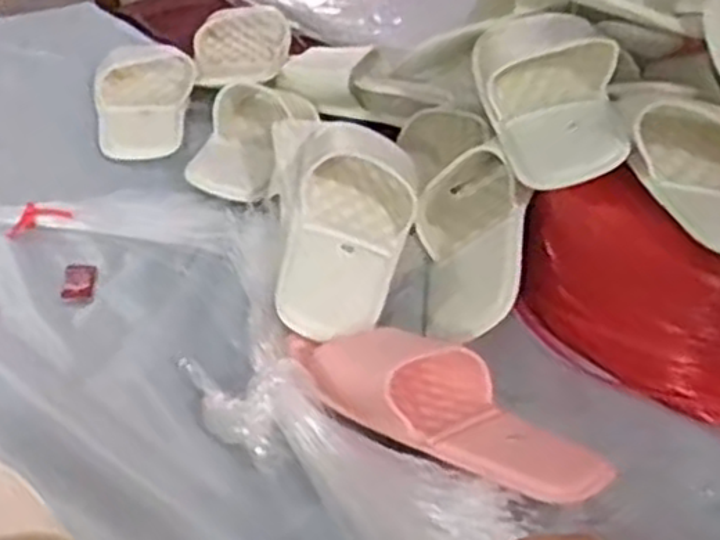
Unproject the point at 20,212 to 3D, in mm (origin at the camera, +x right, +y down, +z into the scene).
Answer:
(-285, -48, 760)

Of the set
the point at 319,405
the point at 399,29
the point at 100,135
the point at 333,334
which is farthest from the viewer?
the point at 399,29

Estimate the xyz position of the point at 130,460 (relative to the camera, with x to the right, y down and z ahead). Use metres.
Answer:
(-0.141, 0.117, 0.557)

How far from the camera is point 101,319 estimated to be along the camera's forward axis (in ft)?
2.207

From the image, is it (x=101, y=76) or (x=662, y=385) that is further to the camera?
(x=101, y=76)

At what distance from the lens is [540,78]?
2.639ft

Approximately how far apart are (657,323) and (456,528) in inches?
9.88

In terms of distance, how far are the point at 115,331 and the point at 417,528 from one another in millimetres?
279

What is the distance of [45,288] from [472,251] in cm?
33.9

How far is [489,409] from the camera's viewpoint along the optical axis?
0.625m

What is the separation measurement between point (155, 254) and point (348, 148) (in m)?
0.186

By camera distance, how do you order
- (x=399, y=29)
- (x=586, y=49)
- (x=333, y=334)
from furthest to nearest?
(x=399, y=29) → (x=586, y=49) → (x=333, y=334)

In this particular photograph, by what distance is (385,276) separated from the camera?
0.718 meters

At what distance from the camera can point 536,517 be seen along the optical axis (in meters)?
0.540

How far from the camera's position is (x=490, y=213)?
2.541 feet

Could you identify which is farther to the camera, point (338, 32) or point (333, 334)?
point (338, 32)

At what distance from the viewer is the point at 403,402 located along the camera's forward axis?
623 mm

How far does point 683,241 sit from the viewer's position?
24.38 inches

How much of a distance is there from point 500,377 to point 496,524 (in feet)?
0.570

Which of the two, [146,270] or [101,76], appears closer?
[146,270]

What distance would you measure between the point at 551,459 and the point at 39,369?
0.341m

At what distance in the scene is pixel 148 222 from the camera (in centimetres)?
78.6

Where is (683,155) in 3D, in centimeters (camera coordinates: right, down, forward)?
(24.8, -8.8, 70.1)
